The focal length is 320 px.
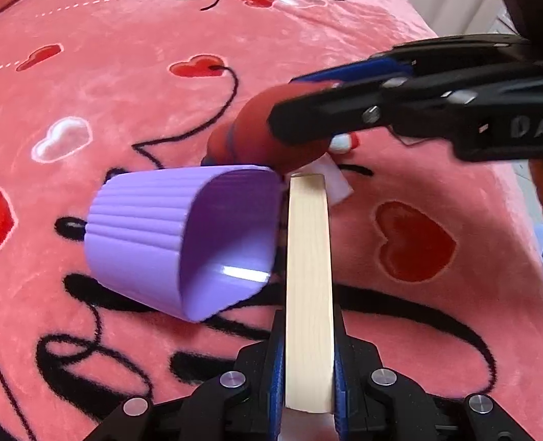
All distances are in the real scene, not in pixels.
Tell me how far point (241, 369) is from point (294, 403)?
1.8cm

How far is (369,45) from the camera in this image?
0.33 meters

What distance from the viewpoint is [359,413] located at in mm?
65

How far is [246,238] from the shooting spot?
0.505 ft

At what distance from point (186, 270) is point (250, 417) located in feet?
0.30

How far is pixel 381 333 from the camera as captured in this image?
0.477 ft

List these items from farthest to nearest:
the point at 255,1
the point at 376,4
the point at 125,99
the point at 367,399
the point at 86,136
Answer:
1. the point at 376,4
2. the point at 255,1
3. the point at 125,99
4. the point at 86,136
5. the point at 367,399

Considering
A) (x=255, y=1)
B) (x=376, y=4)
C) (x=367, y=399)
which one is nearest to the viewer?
(x=367, y=399)

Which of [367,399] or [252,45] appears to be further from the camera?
[252,45]

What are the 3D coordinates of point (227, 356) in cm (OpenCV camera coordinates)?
(-2.1, 6.0, 13.0)

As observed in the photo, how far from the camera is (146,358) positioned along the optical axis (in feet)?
0.40

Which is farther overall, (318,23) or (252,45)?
(318,23)

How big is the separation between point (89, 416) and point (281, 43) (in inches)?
13.37

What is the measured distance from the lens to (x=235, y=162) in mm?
138

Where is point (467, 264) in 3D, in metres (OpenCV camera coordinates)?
(0.127, 0.027, 0.176)

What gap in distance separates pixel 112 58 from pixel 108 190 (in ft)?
0.69

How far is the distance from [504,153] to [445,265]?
129 millimetres

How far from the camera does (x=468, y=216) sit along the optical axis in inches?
7.84

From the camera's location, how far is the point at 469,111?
62mm

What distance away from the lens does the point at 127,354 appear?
12.1cm

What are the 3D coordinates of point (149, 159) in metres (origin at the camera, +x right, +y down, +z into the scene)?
(-0.076, -0.038, 0.182)

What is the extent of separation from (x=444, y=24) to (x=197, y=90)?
1961 millimetres

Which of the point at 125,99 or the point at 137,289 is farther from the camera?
the point at 125,99
